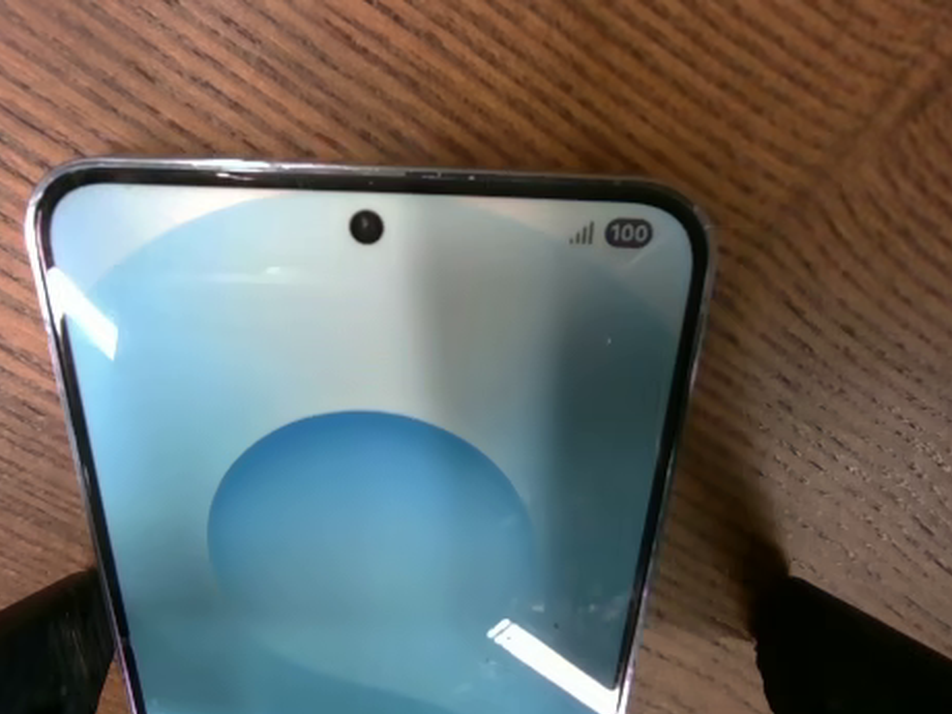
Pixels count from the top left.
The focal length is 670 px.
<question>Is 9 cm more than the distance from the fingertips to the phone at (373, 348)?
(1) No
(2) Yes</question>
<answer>2</answer>
